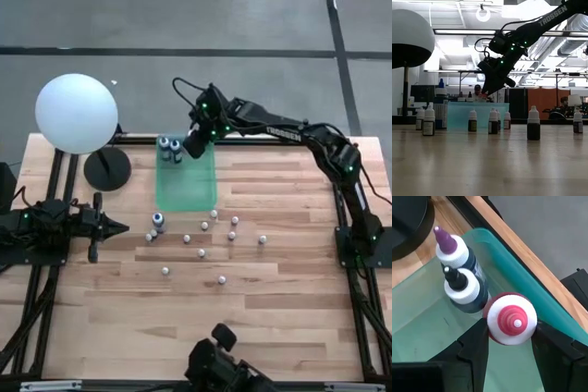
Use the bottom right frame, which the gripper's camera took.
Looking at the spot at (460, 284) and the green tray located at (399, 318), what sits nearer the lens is the spot at (460, 284).
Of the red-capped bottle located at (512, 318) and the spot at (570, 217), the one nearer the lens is the red-capped bottle located at (512, 318).
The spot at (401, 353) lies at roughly 23.8cm from the camera.
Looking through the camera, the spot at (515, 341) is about 9.3cm away.
